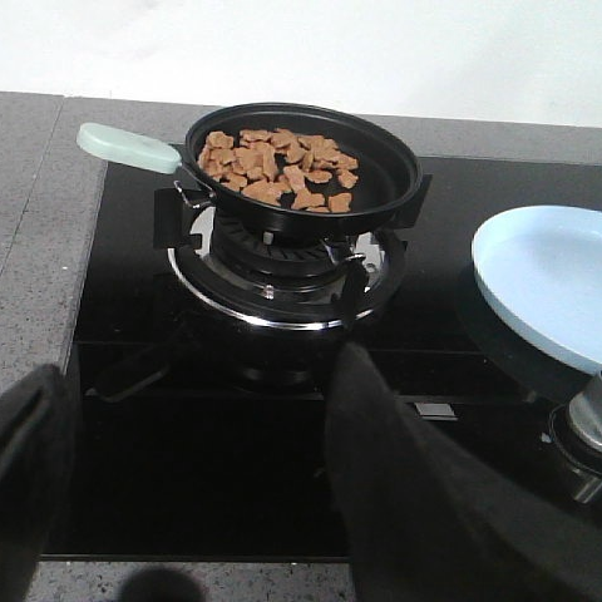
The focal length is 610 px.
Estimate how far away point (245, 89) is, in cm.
68.5
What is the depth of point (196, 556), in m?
0.297
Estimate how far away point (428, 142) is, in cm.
65.9
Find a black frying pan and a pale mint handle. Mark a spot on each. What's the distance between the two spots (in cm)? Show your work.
Black frying pan: at (390, 174), depth ≈ 45.0 cm
Pale mint handle: at (108, 143), depth ≈ 35.1 cm
Offset in the image plane ≈ 18.9 cm
Depth offset = 45.0 - 35.1 = 9.9 cm
Distance = √(offset in the image plane² + depth offset²) = √(18.9² + 9.9²) = 21.3 cm
